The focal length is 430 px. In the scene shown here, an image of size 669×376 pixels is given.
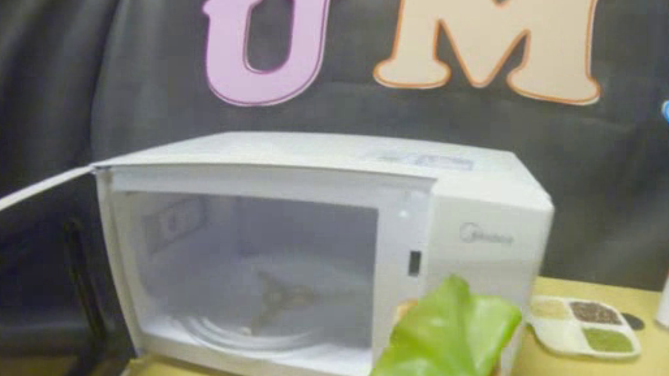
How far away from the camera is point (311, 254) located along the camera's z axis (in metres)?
0.511

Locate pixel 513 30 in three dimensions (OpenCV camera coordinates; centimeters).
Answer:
(25.9, -31.2, 59.1)

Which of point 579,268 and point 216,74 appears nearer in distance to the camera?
point 579,268

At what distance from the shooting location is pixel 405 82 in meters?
0.667

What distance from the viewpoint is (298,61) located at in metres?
0.715

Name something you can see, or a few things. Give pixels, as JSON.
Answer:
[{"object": "open microwave", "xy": [335, 243]}]

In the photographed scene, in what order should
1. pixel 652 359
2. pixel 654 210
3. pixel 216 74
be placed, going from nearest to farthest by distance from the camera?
pixel 652 359
pixel 654 210
pixel 216 74

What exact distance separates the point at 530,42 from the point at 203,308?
0.636 m

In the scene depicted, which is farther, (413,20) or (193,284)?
(413,20)

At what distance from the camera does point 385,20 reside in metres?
0.657

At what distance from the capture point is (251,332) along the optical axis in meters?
0.401

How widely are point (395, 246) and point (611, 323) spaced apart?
1.355ft

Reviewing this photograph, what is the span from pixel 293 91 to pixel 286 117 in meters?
0.055

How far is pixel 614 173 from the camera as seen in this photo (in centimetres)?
58.0

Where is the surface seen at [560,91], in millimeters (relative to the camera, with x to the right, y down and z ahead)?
(341, -200, 586)

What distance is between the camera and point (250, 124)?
765mm

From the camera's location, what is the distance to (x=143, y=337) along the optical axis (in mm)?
411

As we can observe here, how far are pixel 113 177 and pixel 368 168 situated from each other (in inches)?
9.85
